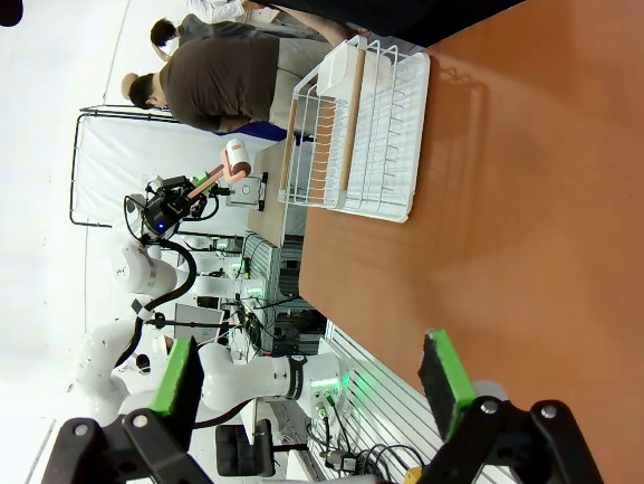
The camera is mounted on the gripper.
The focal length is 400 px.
How far do you reckon the spot at (537, 296) is from the spot at (494, 321) (millimetres)? A rough figure will do. -> ~83 millimeters
How far off is the spot at (128, 183) from whoever took this picture (millimetres)? A rough figure will do. -> ~2898 millimeters
Q: distance between the spot at (394, 130) and the spot at (0, 38) (millimetres)? A rough figure will do. -> ~3634 millimeters
does the spot at (0, 38) exceed 5000 millimeters in distance from the camera -> no
